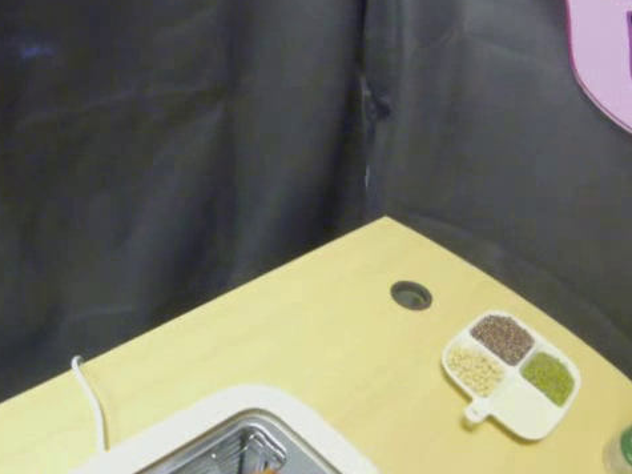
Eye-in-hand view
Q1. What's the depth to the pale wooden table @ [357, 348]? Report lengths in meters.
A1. 0.457 m

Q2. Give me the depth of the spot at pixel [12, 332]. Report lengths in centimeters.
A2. 55.4 cm

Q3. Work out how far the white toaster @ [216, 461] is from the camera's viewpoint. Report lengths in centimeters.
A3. 18.4 cm

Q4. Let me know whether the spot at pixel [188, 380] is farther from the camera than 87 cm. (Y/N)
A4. N

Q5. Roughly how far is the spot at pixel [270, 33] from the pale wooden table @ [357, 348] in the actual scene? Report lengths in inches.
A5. 21.2 in

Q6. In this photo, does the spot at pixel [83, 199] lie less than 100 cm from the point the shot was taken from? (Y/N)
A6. Y

